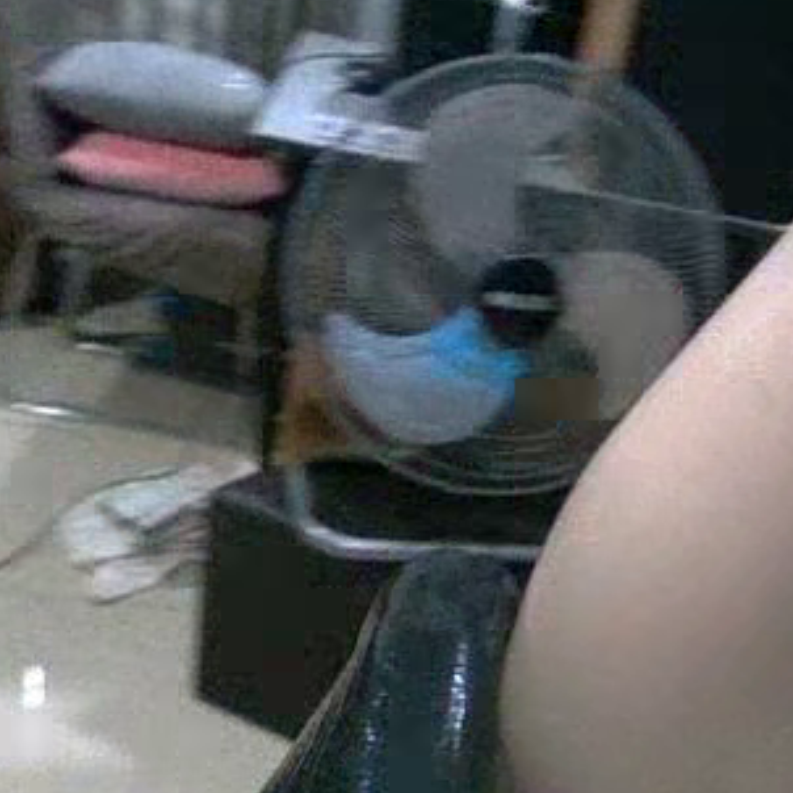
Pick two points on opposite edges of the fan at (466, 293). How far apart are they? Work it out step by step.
Real size ≈ 41.7 cm
Edge pixels: (350, 433), (634, 92)
Size in pixels = √((634 − 350)² + (433 − 92)²) = 444 px
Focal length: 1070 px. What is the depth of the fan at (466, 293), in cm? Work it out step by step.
Distance from the camera = focal length × real size ÷ size in pixels = 1070 × 41.7 ÷ 444 = 100.5 cm
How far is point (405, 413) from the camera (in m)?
1.030
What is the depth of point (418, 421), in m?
1.032
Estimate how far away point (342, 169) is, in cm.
96.8
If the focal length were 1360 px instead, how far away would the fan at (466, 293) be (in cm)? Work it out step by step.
Distance from the camera = focal length × real size ÷ size in pixels = 1360 × 41.7 ÷ 444 = 127.7 cm
